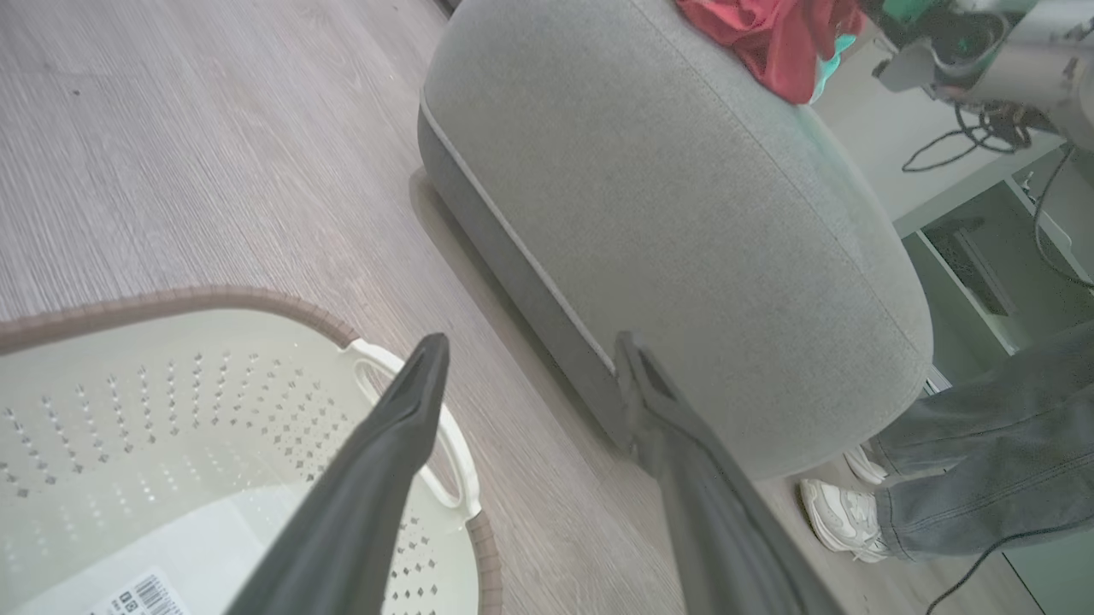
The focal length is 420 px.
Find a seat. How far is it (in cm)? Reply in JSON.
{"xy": [683, 213], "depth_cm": 36.5}
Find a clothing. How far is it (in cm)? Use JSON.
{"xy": [769, 33], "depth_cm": 33.6}
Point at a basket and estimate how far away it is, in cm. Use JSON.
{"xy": [171, 411], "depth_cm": 24.0}
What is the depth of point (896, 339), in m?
0.33
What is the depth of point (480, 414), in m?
0.45
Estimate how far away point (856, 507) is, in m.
0.73
